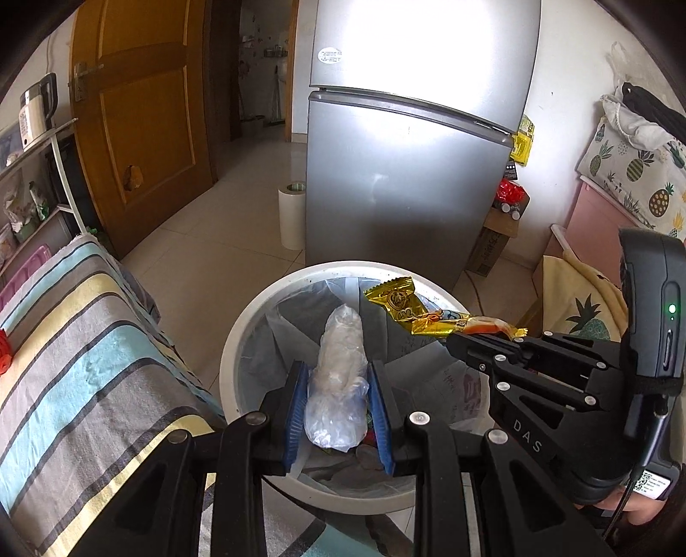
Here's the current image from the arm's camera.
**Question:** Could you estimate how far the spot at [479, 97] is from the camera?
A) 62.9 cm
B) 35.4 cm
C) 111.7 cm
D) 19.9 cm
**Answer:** B

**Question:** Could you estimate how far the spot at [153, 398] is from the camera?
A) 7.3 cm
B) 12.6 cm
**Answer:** B

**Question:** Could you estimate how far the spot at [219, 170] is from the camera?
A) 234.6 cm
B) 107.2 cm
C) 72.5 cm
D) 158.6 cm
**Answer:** D

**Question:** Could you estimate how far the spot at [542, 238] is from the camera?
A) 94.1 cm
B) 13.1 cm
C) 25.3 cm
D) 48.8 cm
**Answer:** A

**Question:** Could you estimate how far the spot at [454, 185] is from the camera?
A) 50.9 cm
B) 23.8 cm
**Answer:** A

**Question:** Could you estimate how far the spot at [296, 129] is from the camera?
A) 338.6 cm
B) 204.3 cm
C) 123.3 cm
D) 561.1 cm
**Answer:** B

